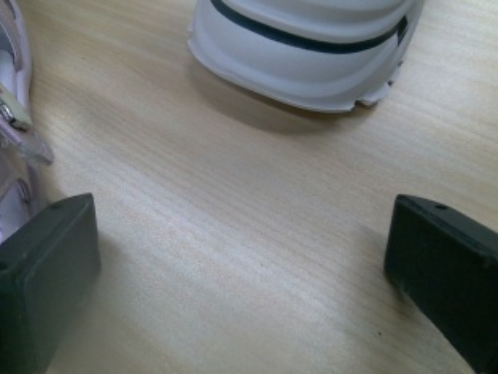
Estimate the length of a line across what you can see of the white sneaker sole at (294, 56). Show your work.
True size: about 7.6 cm
Endpoints: (194, 56), (404, 56)
Size in the image = 404 - 194 = 210 px
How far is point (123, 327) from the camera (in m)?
0.093
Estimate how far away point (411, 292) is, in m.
0.078
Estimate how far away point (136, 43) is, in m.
0.145
